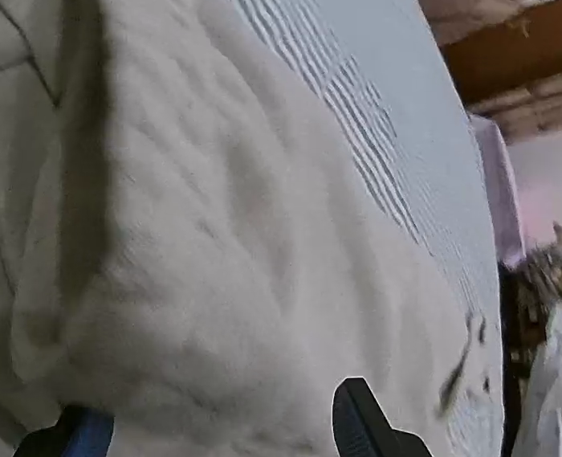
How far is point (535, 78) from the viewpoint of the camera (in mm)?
3325

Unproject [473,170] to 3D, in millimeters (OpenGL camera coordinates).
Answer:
(520, 158, -1255)

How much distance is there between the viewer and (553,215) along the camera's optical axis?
9.546 feet

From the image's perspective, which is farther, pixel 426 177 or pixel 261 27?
pixel 426 177

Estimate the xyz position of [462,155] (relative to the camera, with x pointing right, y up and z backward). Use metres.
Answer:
(0.425, 0.172, -1.093)

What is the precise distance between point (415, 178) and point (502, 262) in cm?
180.1

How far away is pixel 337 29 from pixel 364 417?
0.452m

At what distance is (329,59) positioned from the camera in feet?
1.420

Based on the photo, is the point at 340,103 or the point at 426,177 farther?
the point at 426,177

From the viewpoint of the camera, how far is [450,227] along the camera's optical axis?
746 mm

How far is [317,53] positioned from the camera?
0.407 m

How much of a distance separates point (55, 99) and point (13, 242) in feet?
0.150

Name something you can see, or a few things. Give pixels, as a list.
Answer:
- fleece (187, 228)

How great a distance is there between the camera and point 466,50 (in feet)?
10.911

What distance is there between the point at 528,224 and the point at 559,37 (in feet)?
4.843

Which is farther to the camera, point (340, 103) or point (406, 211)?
point (406, 211)

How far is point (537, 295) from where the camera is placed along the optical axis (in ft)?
6.690

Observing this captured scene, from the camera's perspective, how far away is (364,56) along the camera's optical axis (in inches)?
21.27
